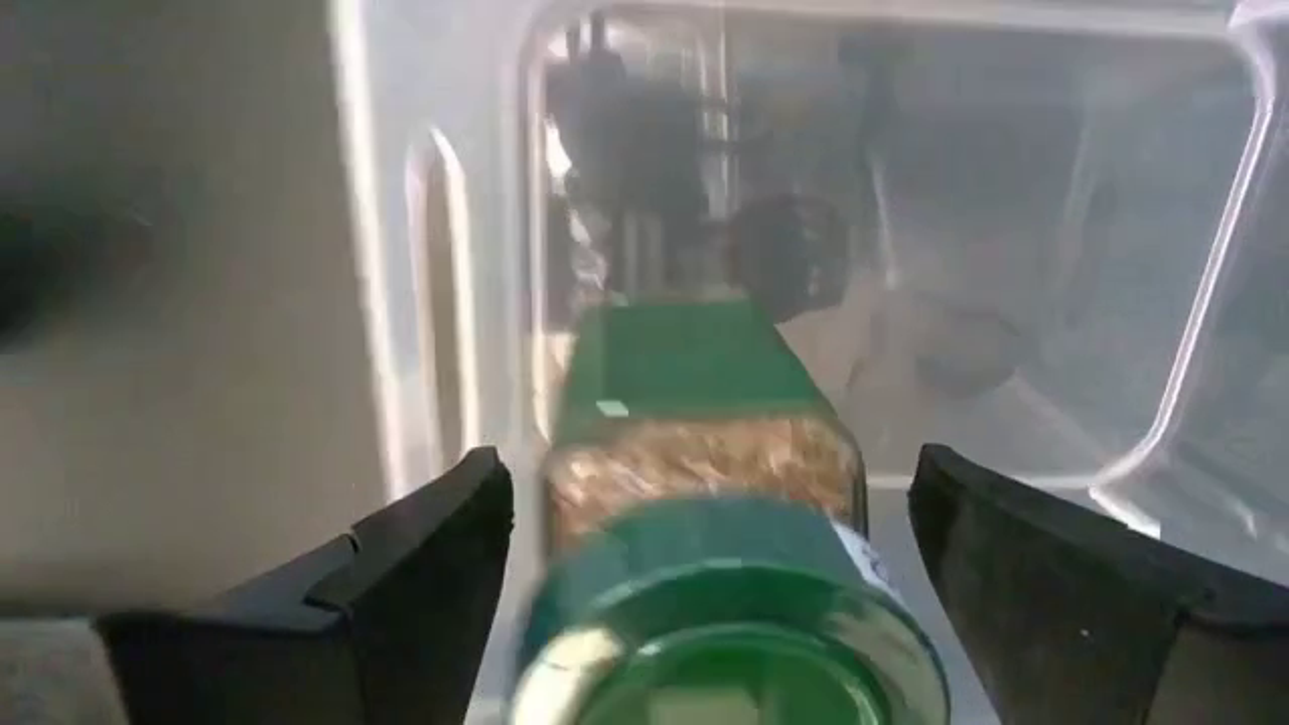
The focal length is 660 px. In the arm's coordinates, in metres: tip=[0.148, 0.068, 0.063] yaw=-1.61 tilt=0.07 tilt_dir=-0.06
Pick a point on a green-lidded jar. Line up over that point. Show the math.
Green-lidded jar: at (718, 615)
Where the gripper would land: (710, 486)
Offset right in the image ~ -0.003 m
Offset up in the image ~ 0.009 m (measured parallel to the ground, though from here the point appears below the landing spot)
Image right, in the arm's axes = (cos(yaw), sin(yaw)) = (cos(-1.61), sin(-1.61)) = (-0.039, -0.999)
Image up, in the arm's axes = (-sin(yaw), cos(yaw)) = (0.999, -0.039)
Move = offset right * image right + offset up * image up = -0.003 * (-0.039, -0.999) + 0.009 * (0.999, -0.039) = (0.009, 0.003) m
Goal = tip + move = (0.148, 0.068) + (0.009, 0.003) = (0.157, 0.071) m
Length of the move = sqrt(0.009**2 + 0.003**2) = 0.009 m
Lined up before the move (within 0.02 m)? 0.009 < 0.02, so yes
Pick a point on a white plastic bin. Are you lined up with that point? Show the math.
White plastic bin: at (1022, 148)
Where the gripper would land: (710, 486)
Offset right in the image ~ 0.081 m
Offset up in the image ~ 0.057 m
Image right, in the arm's axes = (cos(yaw), sin(yaw)) = (cos(-1.61), sin(-1.61)) = (-0.039, -0.999)
Image up, in the arm's axes = (-sin(yaw), cos(yaw)) = (0.999, -0.039)
Move = offset right * image right + offset up * image up = 0.081 * (-0.039, -0.999) + 0.057 * (0.999, -0.039) = (0.054, -0.083) m
Goal = tip + move = (0.148, 0.068) + (0.054, -0.083) = (0.202, -0.015) m
Length of the move = sqrt(0.054**2 + (-0.083)**2) = 0.099 m
Lined up (within 0.02 m)? 0.099 >= 0.02, so no
